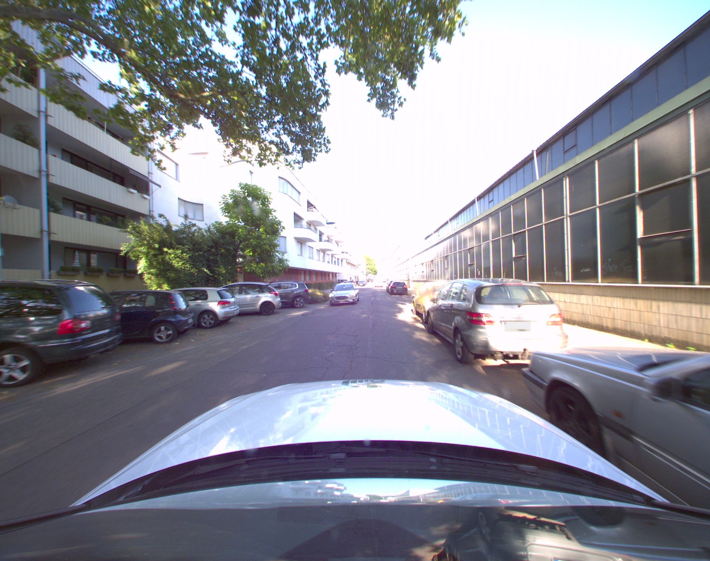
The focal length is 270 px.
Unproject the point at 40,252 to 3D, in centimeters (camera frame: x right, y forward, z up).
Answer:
(-1499, 1244, 120)

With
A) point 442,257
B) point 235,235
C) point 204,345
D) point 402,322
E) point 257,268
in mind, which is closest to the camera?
point 204,345

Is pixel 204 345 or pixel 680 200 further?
pixel 204 345

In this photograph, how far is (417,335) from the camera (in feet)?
24.3

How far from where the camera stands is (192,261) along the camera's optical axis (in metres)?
15.6

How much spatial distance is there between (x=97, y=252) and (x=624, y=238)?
2532 centimetres

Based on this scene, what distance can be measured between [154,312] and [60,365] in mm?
2654

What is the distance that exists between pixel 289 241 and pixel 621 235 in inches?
987

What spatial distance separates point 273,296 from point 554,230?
1174 centimetres

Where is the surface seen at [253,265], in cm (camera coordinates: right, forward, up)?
(-809, 2017, 100)

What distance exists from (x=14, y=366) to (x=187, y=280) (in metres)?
11.3

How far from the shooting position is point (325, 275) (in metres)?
49.5

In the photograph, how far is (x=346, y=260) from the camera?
66.7 meters

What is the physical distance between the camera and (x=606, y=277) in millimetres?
6469

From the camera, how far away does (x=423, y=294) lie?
33.0 ft

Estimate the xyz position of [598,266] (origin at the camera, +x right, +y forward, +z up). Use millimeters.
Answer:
(5989, 6661, 300)

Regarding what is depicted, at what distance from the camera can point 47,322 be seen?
4.61 meters

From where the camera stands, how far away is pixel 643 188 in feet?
18.1

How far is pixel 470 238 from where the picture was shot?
15356 millimetres

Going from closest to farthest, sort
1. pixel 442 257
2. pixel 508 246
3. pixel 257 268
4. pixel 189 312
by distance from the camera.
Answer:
1. pixel 189 312
2. pixel 508 246
3. pixel 257 268
4. pixel 442 257

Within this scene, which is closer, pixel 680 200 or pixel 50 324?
pixel 50 324

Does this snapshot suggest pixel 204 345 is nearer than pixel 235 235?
Yes

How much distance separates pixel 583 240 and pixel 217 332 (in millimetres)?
11474
